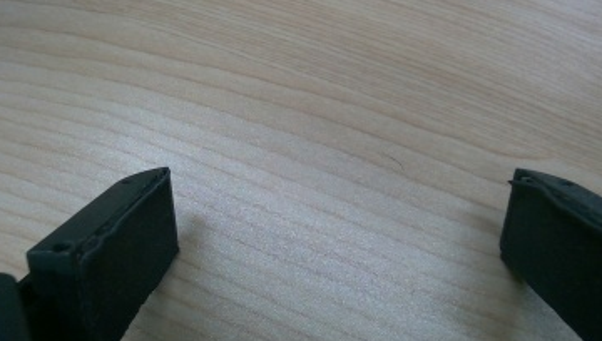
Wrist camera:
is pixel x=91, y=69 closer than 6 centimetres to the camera No
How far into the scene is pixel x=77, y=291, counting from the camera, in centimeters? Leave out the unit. 5.2
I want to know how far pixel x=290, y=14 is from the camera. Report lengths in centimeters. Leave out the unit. 13.7
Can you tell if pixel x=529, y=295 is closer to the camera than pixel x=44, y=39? Yes
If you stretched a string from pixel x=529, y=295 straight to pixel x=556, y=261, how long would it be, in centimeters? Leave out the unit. 2.7
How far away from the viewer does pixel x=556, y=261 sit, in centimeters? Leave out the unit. 7.1
